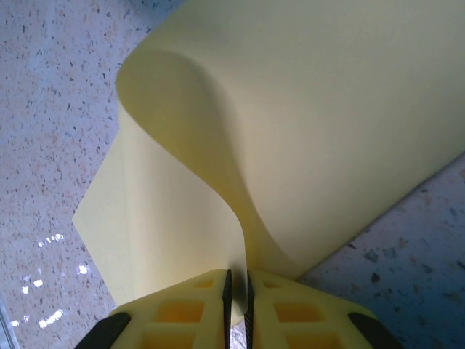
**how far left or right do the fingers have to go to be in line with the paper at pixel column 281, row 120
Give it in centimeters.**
right: 1.2 cm

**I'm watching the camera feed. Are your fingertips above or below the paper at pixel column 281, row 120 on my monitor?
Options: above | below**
below

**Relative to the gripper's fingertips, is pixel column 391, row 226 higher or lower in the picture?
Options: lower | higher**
higher

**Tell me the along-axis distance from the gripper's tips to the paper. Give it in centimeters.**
1.2 cm

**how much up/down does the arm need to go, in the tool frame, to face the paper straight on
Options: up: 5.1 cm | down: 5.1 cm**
up: 5.1 cm

